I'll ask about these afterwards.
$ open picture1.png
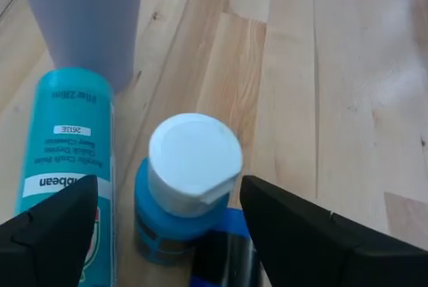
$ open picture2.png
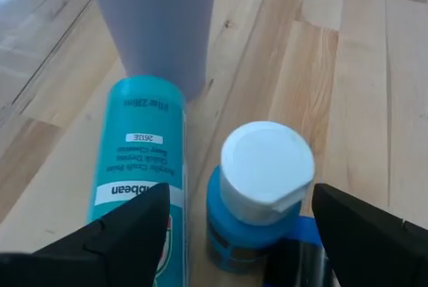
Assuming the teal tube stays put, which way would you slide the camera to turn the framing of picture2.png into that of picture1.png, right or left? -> Right
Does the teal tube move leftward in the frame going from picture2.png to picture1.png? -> Yes
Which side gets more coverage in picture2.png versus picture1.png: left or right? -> Left
